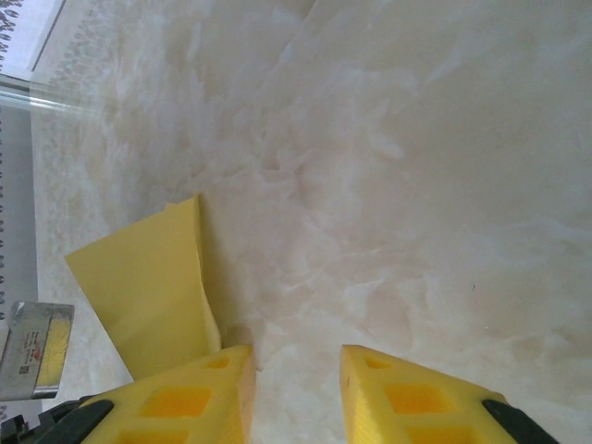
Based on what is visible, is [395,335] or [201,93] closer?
[395,335]

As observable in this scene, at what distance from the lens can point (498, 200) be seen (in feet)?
0.39

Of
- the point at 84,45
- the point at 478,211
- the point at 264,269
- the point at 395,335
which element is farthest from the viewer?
the point at 84,45

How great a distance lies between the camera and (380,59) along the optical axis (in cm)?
14.9

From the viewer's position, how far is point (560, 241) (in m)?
0.11

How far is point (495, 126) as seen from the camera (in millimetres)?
119

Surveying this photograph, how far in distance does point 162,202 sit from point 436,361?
8.84 inches

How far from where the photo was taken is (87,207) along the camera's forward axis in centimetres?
40.5

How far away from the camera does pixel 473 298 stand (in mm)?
124

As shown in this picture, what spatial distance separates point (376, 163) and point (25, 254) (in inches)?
26.98

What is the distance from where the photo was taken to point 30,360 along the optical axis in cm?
16.0

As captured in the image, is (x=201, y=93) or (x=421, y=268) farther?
(x=201, y=93)

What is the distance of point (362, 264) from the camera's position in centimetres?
15.5

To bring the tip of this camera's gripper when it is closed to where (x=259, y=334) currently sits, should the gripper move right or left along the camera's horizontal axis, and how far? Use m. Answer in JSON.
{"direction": "left", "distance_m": 0.021}

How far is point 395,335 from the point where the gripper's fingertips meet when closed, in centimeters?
6.4

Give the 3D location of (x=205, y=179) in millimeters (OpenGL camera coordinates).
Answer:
(-59, 30, -239)

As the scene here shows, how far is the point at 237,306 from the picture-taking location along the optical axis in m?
0.21

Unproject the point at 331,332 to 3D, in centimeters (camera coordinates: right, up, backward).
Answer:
(1.6, -4.9, -16.6)

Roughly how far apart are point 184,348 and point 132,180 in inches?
6.48

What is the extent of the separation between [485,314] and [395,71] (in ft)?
0.32

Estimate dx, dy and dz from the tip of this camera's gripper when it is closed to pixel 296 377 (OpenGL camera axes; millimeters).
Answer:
(0, -41, -88)

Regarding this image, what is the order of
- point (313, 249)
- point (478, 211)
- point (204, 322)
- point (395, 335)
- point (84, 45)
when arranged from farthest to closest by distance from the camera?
point (84, 45), point (204, 322), point (313, 249), point (395, 335), point (478, 211)

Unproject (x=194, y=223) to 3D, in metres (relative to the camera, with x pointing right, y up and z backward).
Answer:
(-0.067, 0.002, -0.242)

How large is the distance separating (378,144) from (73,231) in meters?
0.43

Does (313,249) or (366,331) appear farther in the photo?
(313,249)

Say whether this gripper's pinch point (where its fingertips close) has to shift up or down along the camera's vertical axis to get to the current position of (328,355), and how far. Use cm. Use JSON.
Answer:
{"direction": "down", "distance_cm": 2.4}
